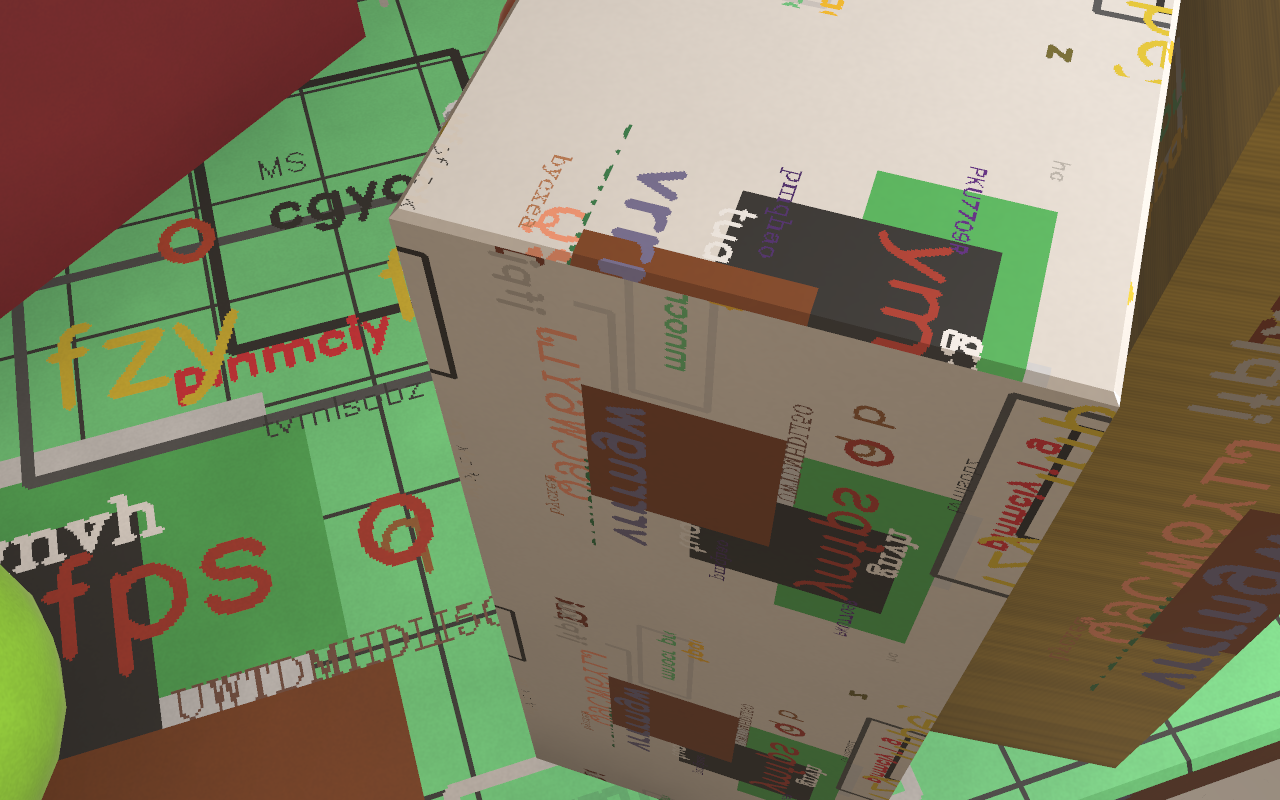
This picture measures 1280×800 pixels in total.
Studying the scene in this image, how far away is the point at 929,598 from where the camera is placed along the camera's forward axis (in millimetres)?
141

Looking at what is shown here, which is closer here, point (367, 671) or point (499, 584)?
point (499, 584)

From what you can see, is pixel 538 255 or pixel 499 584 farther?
pixel 499 584

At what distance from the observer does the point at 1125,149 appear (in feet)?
0.383

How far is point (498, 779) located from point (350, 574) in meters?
0.059

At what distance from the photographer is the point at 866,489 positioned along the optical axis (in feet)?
0.413

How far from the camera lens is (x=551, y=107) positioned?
12.1 cm

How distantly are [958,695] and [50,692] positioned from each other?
17.0cm

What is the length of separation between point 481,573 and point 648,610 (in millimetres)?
114

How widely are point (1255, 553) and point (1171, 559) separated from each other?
0.036 feet

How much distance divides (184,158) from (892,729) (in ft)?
0.843

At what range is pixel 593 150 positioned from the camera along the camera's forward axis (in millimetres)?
117

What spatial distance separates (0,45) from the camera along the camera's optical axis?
10.96 inches

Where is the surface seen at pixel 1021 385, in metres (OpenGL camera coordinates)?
(0.032, 0.001, -0.104)

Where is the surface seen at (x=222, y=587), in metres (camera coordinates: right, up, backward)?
(-0.094, -0.042, -0.277)

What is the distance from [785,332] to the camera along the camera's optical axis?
10.9cm

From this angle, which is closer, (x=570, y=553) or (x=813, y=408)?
(x=813, y=408)

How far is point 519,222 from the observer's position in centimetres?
11.3

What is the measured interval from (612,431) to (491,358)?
0.015 metres

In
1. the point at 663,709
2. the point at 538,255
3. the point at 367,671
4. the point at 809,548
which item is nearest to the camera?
the point at 538,255

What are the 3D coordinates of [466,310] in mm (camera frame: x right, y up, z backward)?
(-17, 9, -123)

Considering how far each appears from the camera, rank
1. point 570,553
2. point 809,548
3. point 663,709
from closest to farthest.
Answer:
1. point 809,548
2. point 570,553
3. point 663,709

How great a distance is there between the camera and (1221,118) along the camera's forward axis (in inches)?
4.85
